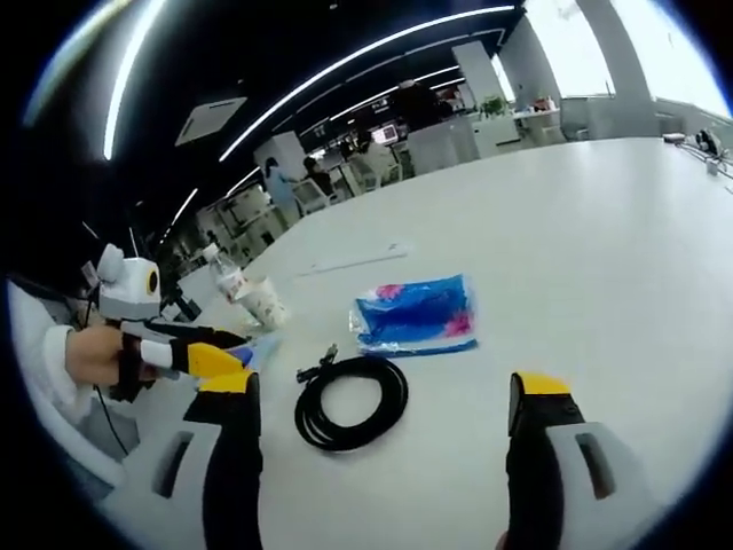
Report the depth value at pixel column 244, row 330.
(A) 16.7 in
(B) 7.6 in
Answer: A
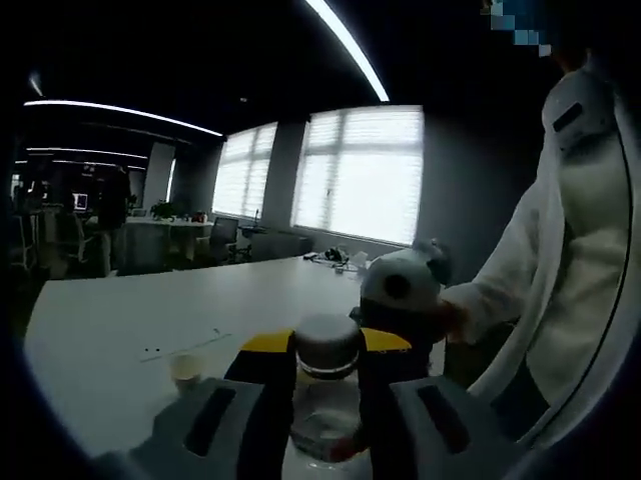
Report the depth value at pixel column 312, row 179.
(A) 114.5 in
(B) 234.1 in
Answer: A
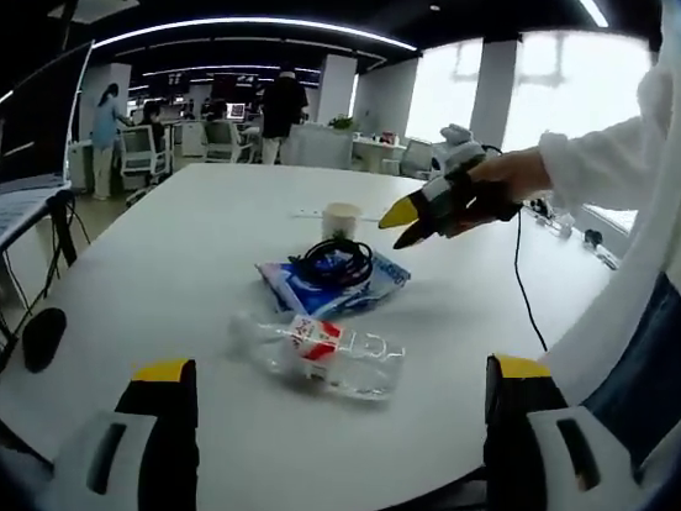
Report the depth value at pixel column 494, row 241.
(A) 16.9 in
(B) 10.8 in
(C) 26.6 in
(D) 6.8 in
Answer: C
